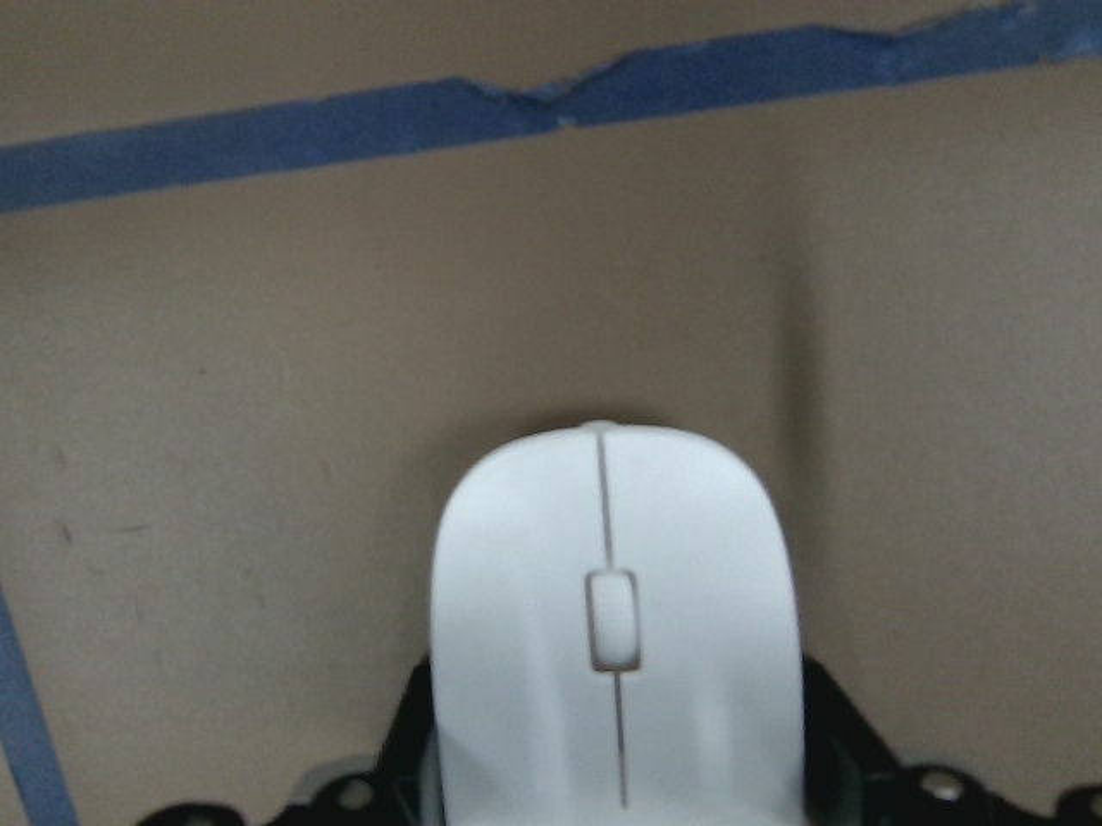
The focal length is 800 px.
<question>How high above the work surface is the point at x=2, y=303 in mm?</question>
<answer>About 0 mm</answer>
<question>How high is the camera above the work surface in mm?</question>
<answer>About 129 mm</answer>
